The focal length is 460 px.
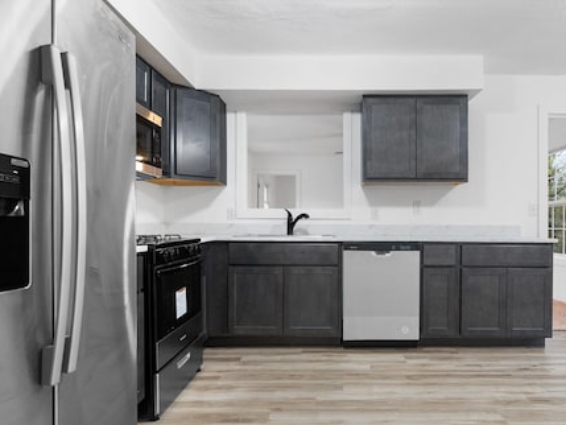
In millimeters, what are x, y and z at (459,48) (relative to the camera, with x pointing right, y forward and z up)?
(1384, 3532, 1279)

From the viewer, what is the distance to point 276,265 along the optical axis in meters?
3.61

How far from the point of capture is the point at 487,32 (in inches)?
128

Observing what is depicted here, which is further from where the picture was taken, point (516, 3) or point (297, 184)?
point (297, 184)

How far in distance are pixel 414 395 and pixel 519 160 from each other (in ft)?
8.52

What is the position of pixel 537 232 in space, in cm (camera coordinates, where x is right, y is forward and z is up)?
(232, 396, -18)

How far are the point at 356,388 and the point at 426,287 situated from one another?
1.20m

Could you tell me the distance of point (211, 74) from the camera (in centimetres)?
390

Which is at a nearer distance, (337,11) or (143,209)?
(337,11)

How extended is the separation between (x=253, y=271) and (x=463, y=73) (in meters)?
2.31

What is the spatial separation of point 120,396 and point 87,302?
41cm

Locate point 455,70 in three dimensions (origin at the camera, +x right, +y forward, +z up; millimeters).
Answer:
(1402, 3652, 1144)

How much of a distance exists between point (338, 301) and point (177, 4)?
233 cm

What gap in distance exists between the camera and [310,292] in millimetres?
3562

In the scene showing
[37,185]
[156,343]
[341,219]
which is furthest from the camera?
[341,219]

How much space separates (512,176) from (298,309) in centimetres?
230

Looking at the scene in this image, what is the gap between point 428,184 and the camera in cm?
401

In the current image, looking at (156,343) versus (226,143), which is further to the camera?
(226,143)

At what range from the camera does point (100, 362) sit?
1.45 metres

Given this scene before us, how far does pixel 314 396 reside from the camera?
2505 mm

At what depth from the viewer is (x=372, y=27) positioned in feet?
10.6

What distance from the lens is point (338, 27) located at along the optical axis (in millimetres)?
3278

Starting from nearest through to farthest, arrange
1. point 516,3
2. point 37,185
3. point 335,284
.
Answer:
point 37,185 → point 516,3 → point 335,284
